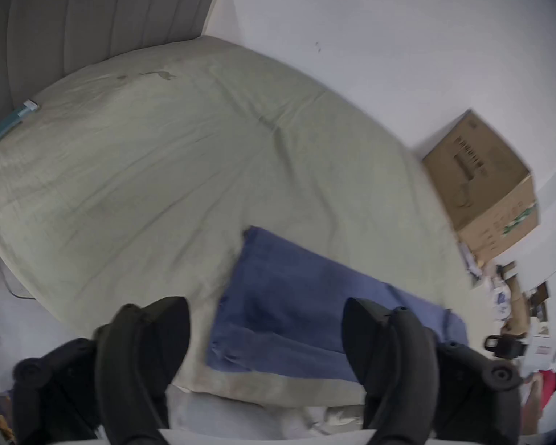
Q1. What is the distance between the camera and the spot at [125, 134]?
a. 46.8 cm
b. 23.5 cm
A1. b. 23.5 cm

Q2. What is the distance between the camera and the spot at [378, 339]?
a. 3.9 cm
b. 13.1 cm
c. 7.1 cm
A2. c. 7.1 cm

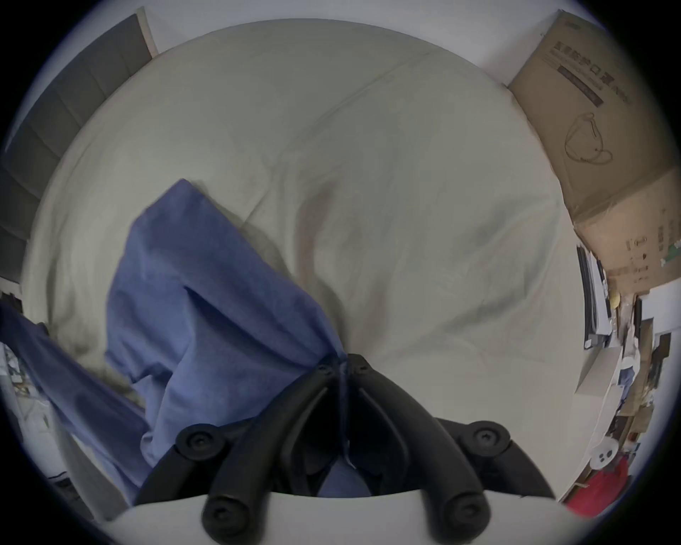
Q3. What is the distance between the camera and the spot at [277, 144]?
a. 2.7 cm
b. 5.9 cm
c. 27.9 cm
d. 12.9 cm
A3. d. 12.9 cm

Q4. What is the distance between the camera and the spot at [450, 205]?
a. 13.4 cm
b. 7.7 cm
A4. a. 13.4 cm

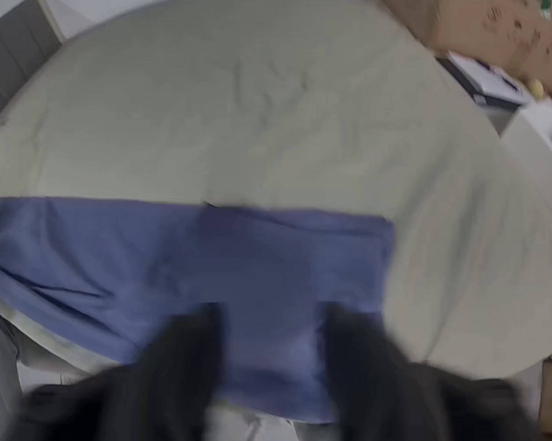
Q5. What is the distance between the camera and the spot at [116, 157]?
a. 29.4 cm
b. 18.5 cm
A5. a. 29.4 cm

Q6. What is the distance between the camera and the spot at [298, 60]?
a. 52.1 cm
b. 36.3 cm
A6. b. 36.3 cm

